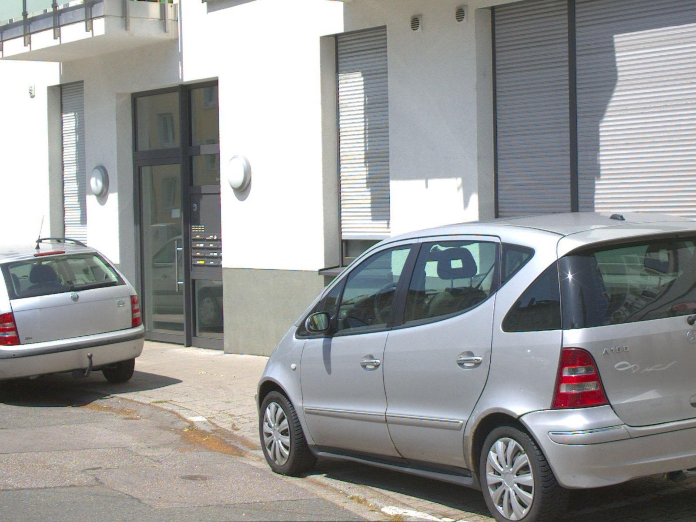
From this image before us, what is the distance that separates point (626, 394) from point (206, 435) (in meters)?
5.36

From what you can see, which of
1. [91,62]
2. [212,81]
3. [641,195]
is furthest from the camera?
[91,62]

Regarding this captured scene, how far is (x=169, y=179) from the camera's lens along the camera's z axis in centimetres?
1920

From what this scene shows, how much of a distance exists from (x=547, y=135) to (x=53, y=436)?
4.87m

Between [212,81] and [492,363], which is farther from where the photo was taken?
[212,81]

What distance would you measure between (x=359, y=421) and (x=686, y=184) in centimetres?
416

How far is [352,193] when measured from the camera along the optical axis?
15174 mm

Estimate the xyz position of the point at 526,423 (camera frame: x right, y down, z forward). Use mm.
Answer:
(875, 791, 7331)

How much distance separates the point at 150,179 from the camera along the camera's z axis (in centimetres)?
1859

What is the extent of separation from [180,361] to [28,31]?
5131 millimetres

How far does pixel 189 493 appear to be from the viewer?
904 centimetres

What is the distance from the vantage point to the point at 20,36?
62.2 feet

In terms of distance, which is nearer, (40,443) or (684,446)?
(684,446)

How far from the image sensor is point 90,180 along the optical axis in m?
20.0

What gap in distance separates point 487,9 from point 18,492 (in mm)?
6360

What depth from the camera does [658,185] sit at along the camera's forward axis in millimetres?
11892

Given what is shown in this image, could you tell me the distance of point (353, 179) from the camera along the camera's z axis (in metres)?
15.1

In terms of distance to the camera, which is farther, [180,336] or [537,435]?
[180,336]

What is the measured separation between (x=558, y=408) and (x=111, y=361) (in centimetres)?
734

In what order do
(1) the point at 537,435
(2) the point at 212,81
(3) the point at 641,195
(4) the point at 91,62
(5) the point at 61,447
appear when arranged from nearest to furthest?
(1) the point at 537,435 → (5) the point at 61,447 → (3) the point at 641,195 → (2) the point at 212,81 → (4) the point at 91,62

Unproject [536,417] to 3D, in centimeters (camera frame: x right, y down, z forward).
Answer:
(92, 76, 732)

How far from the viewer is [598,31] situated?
12329 mm

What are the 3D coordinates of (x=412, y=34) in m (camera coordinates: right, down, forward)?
(0.60, -2.12, 14.02)
